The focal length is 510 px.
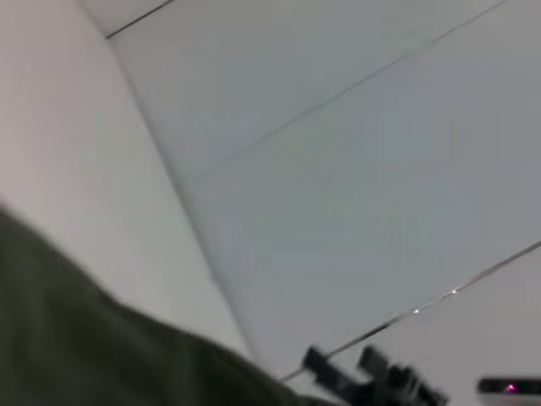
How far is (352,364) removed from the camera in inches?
28.86

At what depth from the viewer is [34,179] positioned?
0.415 m

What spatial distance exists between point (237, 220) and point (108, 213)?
34.6 centimetres

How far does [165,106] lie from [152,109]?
0.084 ft

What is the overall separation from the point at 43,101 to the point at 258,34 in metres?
0.546

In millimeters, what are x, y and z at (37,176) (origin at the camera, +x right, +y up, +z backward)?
(-185, 25, -423)

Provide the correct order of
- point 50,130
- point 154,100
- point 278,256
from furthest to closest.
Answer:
point 154,100 > point 278,256 > point 50,130

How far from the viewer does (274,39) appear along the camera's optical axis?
978 millimetres

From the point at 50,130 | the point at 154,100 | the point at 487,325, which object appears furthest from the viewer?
the point at 154,100

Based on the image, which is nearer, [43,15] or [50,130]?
[50,130]

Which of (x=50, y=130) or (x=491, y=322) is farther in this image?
(x=491, y=322)

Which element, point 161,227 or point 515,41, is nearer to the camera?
point 161,227

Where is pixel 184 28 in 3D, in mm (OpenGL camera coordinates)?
(-161, 357, -1035)

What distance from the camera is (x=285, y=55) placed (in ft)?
3.151

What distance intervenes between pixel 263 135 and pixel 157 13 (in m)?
0.375

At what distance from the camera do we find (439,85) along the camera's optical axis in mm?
872

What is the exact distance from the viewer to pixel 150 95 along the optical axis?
100.1cm

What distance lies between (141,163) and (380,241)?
39.3 cm

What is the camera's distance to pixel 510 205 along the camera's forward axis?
767 mm

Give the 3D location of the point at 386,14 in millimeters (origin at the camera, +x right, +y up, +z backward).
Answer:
(220, 349, -942)

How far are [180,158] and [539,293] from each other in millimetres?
611

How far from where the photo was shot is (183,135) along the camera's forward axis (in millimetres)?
952

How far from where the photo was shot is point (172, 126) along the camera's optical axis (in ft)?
3.166
